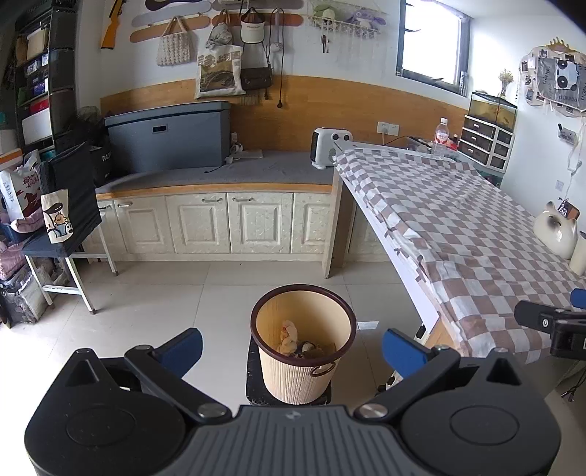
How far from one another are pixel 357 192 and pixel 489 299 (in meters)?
0.52

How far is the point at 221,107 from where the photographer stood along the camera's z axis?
123.8cm

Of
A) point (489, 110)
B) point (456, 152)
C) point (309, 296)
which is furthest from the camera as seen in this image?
point (456, 152)

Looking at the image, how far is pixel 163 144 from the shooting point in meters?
1.30

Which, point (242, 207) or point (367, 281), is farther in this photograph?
point (367, 281)

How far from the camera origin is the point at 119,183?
1.26m

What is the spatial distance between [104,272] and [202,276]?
0.70m

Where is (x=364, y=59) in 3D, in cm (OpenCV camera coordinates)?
(47.6, -137.1, 136.5)

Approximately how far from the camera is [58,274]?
125.3cm

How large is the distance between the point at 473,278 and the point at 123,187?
5.136 ft

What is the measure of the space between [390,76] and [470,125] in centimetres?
62.6

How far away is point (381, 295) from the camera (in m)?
1.42

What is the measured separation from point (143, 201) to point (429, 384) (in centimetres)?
154.9

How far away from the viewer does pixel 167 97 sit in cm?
142.3

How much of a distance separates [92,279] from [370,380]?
65.20 inches

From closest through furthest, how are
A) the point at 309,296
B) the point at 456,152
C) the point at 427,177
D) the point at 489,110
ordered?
the point at 309,296 < the point at 427,177 < the point at 489,110 < the point at 456,152

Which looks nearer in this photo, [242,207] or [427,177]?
[427,177]

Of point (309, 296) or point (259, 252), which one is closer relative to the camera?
point (309, 296)

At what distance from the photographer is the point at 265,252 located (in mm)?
1563

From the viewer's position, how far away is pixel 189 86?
4.596 feet

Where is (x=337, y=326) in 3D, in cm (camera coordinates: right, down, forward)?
(11.6, 15.3, 69.3)

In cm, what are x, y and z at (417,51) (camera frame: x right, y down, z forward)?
(90.8, -156.8, 135.8)

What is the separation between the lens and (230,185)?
4.173 feet
